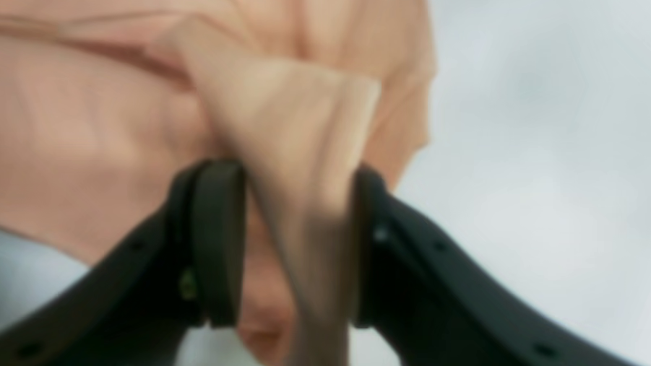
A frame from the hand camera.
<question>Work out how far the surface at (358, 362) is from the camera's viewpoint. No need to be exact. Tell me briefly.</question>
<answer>About 18 cm.</answer>
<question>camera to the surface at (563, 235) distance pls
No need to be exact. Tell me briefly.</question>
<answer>Maybe 17 cm.</answer>
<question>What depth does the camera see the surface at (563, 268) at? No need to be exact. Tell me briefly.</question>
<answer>17 cm or so.</answer>
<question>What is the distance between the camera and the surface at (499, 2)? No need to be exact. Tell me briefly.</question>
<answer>Around 16 cm.</answer>
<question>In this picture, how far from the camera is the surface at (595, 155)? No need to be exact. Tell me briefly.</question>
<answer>Roughly 16 cm.</answer>
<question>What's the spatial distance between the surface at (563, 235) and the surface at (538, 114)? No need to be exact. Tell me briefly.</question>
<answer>About 5 cm apart.</answer>
